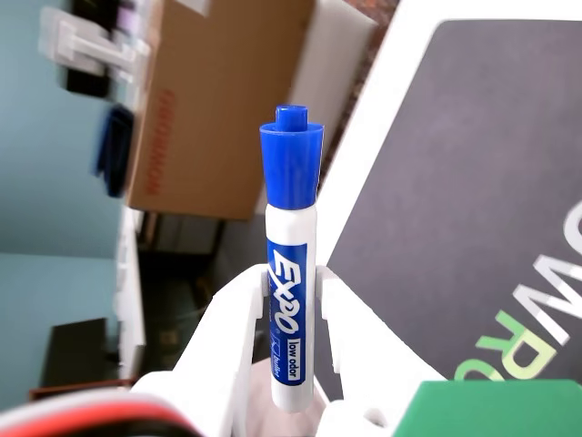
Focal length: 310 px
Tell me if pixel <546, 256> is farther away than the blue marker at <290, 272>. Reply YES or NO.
YES
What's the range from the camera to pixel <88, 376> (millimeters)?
1285 millimeters
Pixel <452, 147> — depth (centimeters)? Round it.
26 centimeters
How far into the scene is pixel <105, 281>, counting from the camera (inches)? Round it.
95 inches
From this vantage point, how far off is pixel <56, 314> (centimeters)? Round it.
205 centimeters
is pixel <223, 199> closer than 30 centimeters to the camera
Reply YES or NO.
NO
